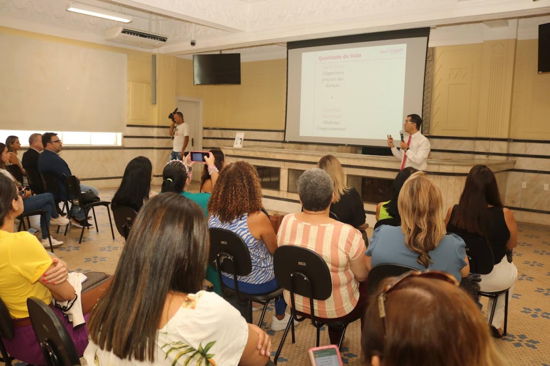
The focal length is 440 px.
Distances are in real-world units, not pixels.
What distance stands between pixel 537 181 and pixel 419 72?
268 centimetres

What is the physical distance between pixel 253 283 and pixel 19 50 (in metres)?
7.48

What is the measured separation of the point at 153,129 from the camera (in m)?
10.0

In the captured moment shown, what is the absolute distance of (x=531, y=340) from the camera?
297cm

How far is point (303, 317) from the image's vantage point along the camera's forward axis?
2.51 m

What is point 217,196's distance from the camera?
2703 millimetres

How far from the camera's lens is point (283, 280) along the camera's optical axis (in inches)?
91.7

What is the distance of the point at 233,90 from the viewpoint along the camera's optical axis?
426 inches

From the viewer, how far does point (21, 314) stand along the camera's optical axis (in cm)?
190

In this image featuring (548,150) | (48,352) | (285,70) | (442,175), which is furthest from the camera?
(285,70)

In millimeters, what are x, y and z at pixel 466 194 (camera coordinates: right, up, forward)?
(1232, -76, 2803)

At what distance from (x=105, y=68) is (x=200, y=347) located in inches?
357

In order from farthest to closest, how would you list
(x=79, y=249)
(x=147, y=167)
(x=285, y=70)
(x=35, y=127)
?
1. (x=285, y=70)
2. (x=35, y=127)
3. (x=79, y=249)
4. (x=147, y=167)

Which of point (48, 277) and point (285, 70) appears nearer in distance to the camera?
point (48, 277)

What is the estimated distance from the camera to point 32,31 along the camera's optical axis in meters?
7.95

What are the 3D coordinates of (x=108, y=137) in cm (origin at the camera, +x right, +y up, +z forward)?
(-365, 99, 956)

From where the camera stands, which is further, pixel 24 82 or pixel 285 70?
pixel 285 70

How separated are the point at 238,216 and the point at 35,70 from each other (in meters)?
7.27

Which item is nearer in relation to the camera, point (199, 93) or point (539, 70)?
point (539, 70)

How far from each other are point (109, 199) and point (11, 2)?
12.6 ft

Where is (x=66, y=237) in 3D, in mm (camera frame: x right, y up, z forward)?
(-2537, -666, 5316)

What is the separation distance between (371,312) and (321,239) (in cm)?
149

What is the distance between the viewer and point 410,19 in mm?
6125
